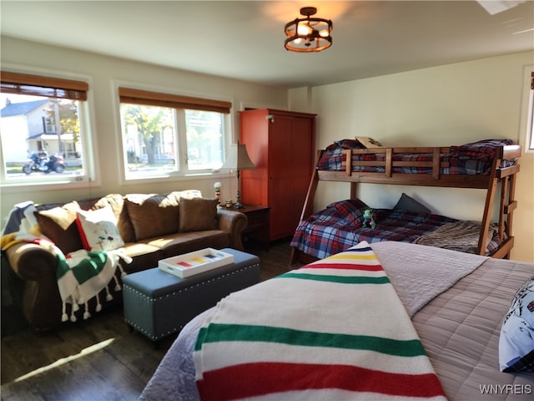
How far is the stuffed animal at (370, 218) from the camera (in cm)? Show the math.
Opposite edges: (368, 208), (372, 228)
Physical span ≈ 22.9 cm
Span in the image = √((372 - 368)² + (228 - 208)²) = 20 px
Focal length ≈ 330 px
Depth = focal length · physical span / span in the image = 330 · 22.9 / 20 = 377.8 cm
